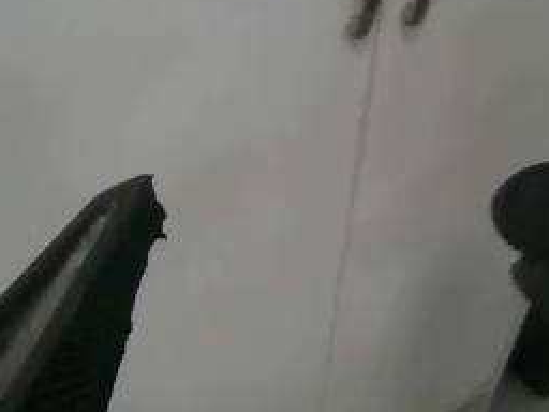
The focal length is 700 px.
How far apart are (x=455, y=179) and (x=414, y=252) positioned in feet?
0.219

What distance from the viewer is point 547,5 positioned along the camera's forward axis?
1.535ft

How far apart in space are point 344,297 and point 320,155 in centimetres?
14.0

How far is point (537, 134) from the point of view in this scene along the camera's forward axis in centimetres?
55.1

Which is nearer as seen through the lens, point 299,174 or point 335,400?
point 299,174

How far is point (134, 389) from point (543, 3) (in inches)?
14.67

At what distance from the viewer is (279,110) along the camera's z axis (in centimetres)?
38.7

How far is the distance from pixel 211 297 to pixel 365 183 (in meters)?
0.124

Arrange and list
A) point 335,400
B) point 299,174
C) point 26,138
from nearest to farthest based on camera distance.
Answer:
1. point 26,138
2. point 299,174
3. point 335,400

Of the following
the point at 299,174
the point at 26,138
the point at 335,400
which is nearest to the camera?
the point at 26,138

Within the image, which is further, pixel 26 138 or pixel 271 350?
pixel 271 350

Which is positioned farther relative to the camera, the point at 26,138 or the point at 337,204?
the point at 337,204

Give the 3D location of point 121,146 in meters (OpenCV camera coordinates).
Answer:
(-0.071, -0.028, 0.344)

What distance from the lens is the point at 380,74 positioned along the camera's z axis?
1.359 feet

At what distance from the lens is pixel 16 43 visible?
0.292m

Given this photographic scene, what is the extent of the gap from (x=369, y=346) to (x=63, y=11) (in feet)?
1.280

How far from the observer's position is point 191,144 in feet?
1.206

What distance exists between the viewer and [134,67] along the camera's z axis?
325 mm

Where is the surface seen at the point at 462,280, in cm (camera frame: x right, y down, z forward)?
(17.0, 6.7, 61.4)

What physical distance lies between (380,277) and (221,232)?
171 mm

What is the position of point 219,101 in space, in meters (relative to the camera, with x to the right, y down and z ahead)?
(-0.026, -0.052, 0.362)

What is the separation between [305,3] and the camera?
35.8cm

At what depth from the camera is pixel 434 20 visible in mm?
415
